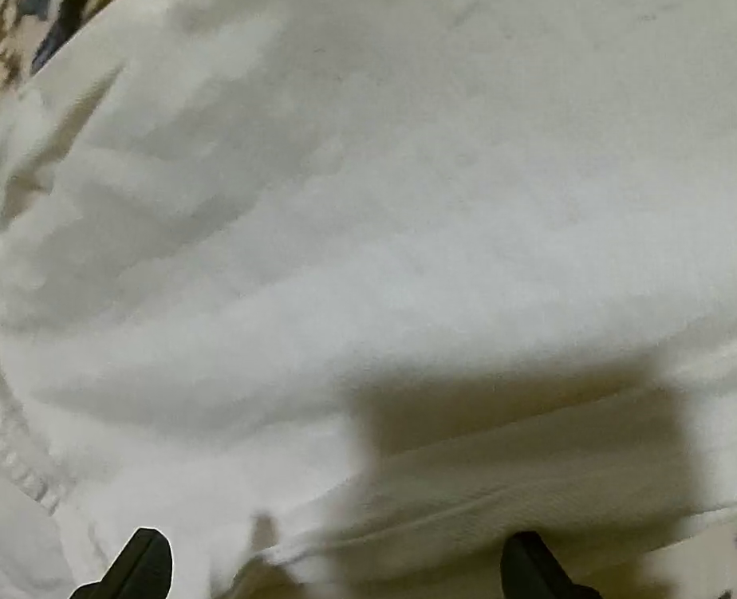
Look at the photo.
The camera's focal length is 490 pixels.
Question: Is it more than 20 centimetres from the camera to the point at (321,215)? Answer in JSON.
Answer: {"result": false}

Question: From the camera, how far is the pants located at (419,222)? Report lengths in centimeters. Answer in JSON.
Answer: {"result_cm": 12.0}

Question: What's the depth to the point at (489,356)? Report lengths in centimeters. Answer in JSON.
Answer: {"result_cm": 11.8}

